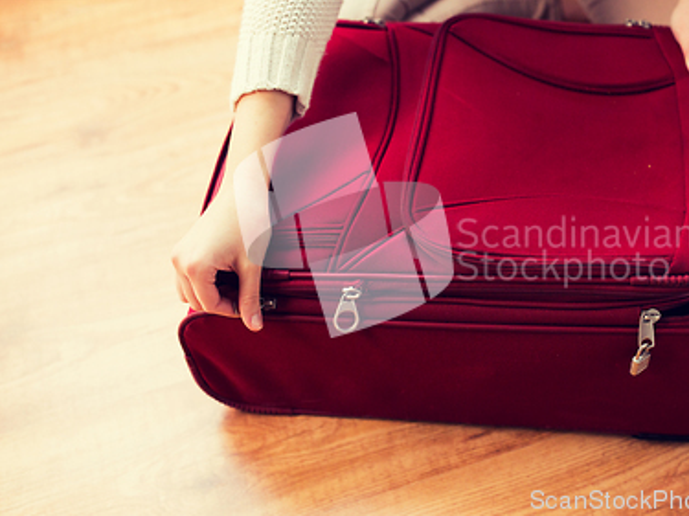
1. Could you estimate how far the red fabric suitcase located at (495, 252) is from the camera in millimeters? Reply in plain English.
It's 771 millimetres away.
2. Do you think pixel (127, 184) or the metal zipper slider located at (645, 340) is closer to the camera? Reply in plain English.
The metal zipper slider located at (645, 340) is in front.
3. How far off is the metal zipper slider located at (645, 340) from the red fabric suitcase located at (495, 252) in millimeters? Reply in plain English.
Straight line: 156 millimetres.
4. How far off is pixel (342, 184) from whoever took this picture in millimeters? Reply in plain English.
824 millimetres.
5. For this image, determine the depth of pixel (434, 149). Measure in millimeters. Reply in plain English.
It's about 822 millimetres away.
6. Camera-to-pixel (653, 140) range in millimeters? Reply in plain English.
That's 842 millimetres.
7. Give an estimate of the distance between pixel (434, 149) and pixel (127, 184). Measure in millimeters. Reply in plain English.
roughly 533 millimetres
